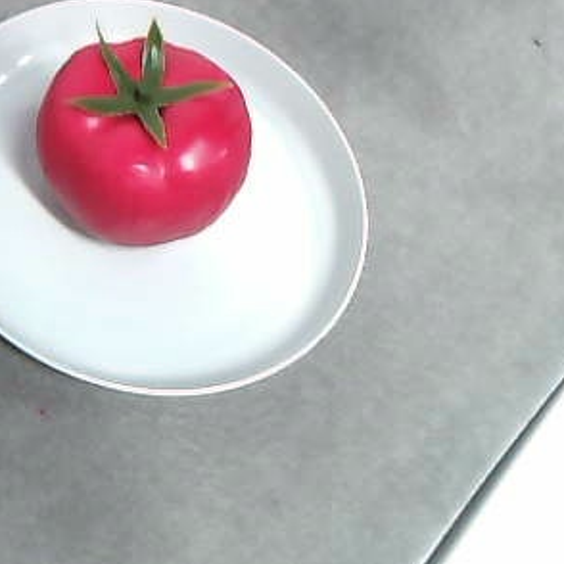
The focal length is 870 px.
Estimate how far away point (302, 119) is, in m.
0.405
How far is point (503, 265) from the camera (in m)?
0.427
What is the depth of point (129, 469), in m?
0.328
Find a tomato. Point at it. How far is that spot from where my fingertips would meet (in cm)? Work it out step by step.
Where the fingertips would meet: at (292, 542), depth ≈ 12.3 cm
Tomato: at (142, 139), depth ≈ 31.2 cm
Ahead = object depth - fingertip depth = 31.2 - 12.3 = 18.9 cm
Right of the fingertips ≈ -5.2 cm
Down from the fingertips ≈ -9.9 cm
Distance = sqrt(ahead^2 + right^2 + down^2) = sqrt(18.9^2 + (-5.2)^2 + (-9.9)^2) = 22.0 cm
